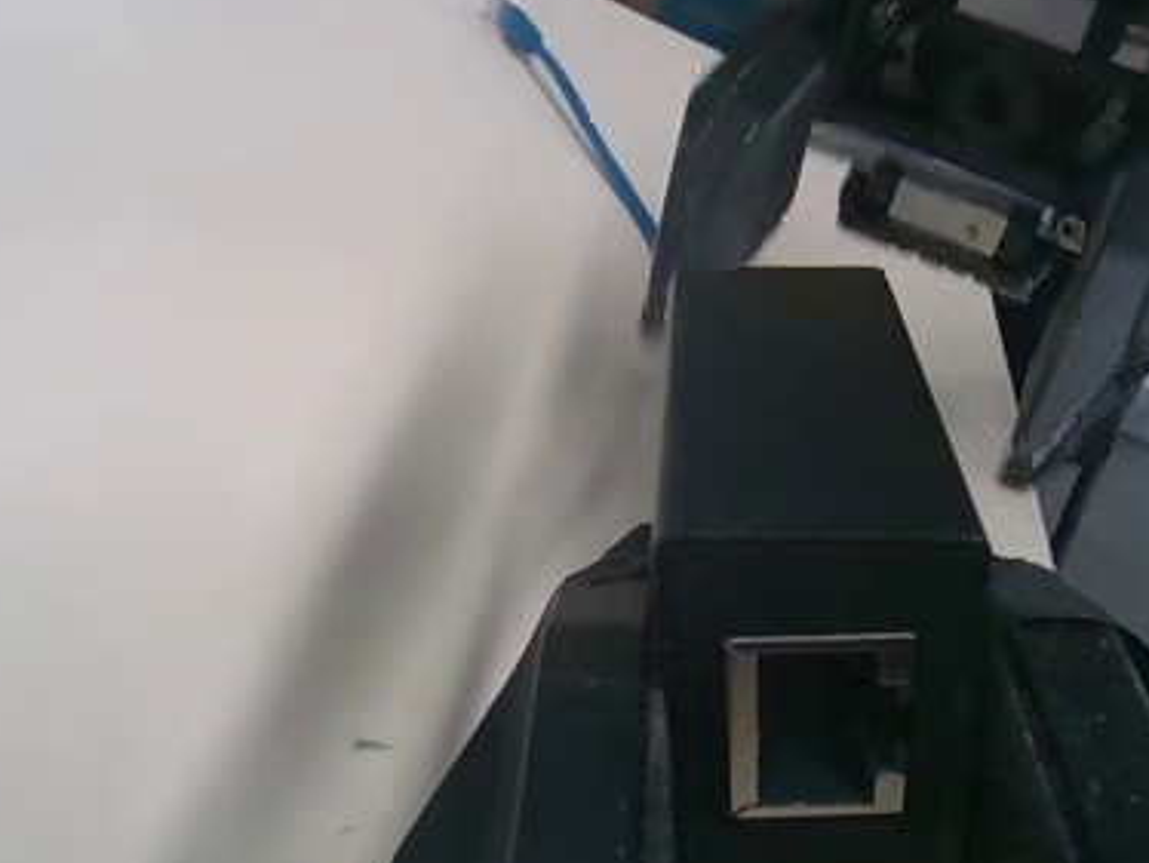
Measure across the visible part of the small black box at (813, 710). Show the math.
Actual span ~ 1.9 cm
Edges: (668, 710), (972, 710)
Span in the image = 972 - 668 = 304 px
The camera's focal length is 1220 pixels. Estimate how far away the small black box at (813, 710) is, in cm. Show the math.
Distance from the camera = focal length * actual span / span in the image = 1220 * 1.9 / 304 = 7.6 cm
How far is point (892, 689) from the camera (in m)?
0.07
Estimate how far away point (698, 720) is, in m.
0.08
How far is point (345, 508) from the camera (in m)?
0.25
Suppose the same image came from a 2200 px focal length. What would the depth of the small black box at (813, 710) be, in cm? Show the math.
Distance from the camera = focal length * actual span / span in the image = 2200 * 1.9 / 304 = 13.8 cm
